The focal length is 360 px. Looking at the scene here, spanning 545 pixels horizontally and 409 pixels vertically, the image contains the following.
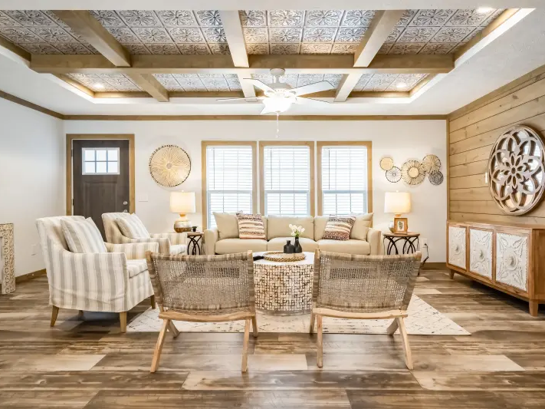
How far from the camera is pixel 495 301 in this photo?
414cm

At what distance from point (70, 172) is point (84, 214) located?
2.58 feet

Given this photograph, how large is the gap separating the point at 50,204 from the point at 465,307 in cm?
632

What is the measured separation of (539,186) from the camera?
155 inches

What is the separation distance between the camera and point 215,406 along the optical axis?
2.03 metres

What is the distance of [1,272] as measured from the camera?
4606 mm

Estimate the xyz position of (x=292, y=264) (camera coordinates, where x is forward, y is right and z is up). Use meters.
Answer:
(3.53, 0.20, -0.58)

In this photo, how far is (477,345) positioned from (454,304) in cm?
124

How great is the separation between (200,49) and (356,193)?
12.1 feet

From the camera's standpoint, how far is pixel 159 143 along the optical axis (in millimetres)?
6484

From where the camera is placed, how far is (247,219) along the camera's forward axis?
589 centimetres

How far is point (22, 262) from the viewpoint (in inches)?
214

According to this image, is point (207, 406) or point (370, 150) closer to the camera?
point (207, 406)

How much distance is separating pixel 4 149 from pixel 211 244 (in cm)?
313

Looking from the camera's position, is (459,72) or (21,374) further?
(459,72)

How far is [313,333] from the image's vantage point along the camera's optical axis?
3109mm

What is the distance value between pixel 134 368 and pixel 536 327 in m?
3.42

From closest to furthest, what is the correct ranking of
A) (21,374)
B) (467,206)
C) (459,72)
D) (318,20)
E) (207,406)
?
(207,406), (21,374), (318,20), (459,72), (467,206)

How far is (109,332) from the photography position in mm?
3227

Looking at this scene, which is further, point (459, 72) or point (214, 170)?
point (214, 170)

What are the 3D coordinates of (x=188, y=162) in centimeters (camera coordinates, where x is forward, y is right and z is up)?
(647, -149, 75)

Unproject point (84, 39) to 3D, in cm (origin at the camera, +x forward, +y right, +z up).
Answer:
(368, -188, 165)

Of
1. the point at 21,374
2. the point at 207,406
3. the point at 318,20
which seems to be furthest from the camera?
the point at 318,20
